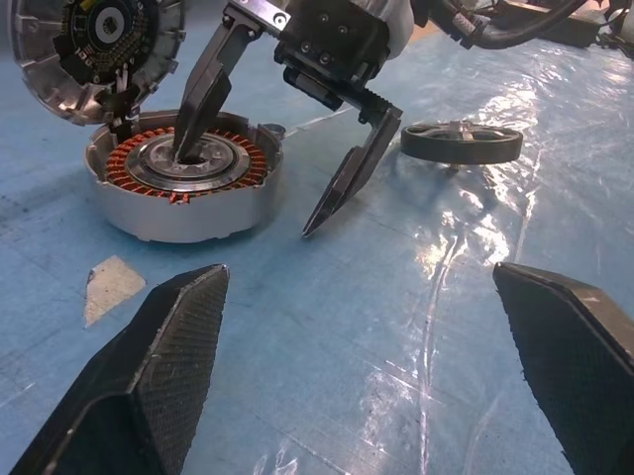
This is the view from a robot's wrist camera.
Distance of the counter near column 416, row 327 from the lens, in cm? Its depth is about 16.8 cm.
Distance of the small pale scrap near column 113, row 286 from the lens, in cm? Its depth is about 16.7 cm.
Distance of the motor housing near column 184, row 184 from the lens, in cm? Its depth is about 17.8 cm.
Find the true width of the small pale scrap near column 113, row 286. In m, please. Roughly 0.024 m.
